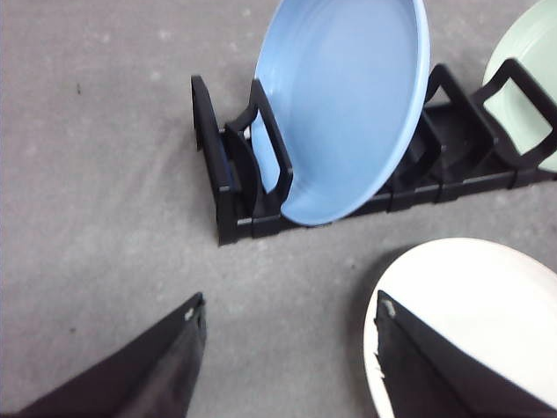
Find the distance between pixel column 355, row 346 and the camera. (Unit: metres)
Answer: 0.308 m
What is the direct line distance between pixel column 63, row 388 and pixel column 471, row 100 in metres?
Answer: 0.385 m
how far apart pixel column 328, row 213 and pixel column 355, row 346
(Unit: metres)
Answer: 0.106 m
